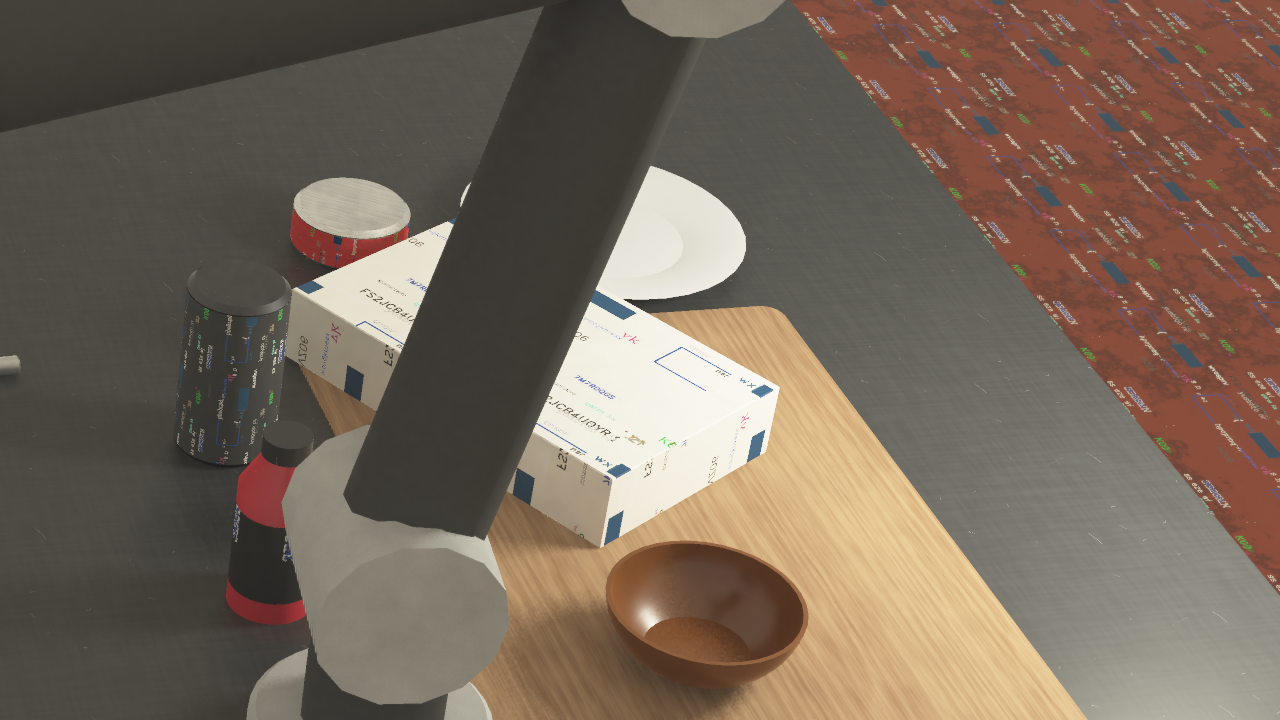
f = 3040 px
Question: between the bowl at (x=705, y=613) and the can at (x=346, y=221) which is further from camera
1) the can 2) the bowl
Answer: 1) the can

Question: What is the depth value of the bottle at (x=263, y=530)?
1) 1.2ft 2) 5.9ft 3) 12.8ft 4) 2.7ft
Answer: 2) 5.9ft

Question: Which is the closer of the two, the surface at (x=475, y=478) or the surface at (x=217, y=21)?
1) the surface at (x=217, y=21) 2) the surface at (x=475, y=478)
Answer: 1) the surface at (x=217, y=21)

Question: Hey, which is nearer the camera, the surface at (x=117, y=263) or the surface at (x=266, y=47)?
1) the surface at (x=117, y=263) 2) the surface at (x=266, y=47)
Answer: 2) the surface at (x=266, y=47)

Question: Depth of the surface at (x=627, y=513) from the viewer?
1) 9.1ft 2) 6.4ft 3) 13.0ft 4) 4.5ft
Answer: 2) 6.4ft

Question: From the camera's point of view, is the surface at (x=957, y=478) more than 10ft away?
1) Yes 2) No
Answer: 2) No

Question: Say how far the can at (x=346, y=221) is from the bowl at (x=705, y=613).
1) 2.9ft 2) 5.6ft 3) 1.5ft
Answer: 3) 1.5ft

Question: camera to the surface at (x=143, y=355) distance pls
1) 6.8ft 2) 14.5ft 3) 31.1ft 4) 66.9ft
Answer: 1) 6.8ft

